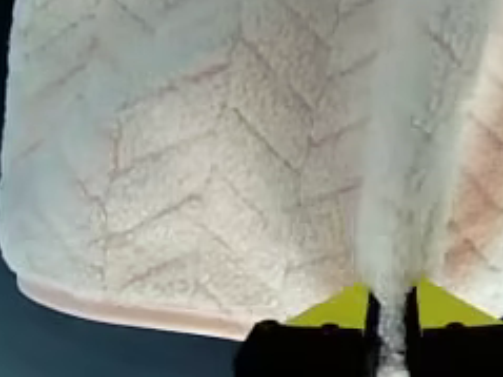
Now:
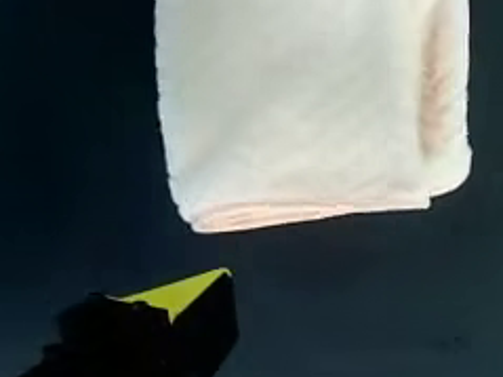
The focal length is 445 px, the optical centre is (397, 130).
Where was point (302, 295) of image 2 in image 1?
[207, 373]
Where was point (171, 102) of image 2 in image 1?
[16, 39]
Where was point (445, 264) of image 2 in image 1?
out of view
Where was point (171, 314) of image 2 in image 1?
on the gripper
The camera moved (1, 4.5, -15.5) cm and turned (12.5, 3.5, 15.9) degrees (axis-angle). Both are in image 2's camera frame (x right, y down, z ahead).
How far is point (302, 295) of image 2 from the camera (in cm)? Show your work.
Same point in image 1: (207, 373)
Lens distortion: too large to triangulate
Depth ≈ 28.1 cm
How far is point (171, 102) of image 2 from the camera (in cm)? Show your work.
Same point in image 1: (16, 39)
Lens distortion: too large to triangulate
Depth ≈ 24.9 cm
